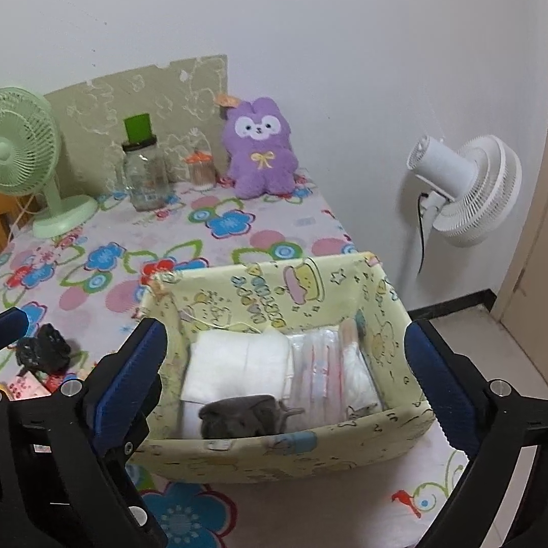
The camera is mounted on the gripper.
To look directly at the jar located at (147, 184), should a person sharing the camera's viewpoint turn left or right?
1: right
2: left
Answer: 2: left
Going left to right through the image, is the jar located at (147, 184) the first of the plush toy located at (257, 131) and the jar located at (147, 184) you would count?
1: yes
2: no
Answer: 1: yes
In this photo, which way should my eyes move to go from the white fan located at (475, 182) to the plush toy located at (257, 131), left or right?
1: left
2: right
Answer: 1: left
